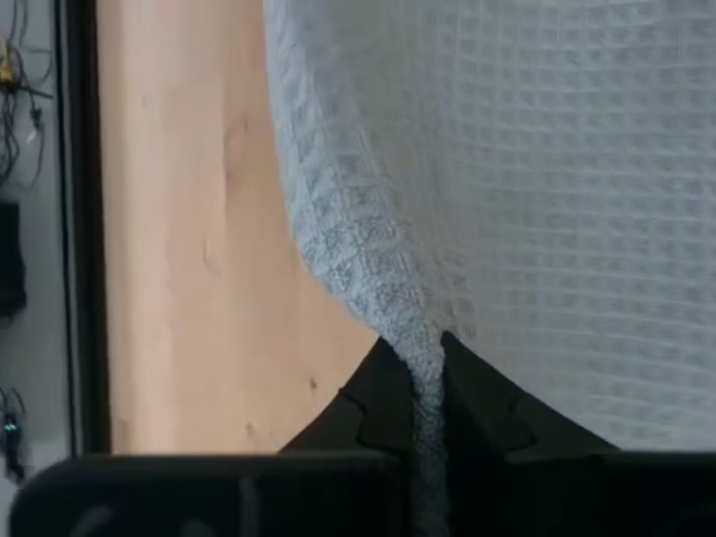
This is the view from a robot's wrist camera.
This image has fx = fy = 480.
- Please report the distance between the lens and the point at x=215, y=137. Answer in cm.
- about 26.4 cm
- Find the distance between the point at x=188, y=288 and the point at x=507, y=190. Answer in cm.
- about 19.2 cm
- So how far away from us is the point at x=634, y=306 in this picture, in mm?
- about 146 mm
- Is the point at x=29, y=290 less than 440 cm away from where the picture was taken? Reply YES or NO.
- YES
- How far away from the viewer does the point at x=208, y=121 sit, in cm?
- about 26.6 cm
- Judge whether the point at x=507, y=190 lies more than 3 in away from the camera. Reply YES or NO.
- YES
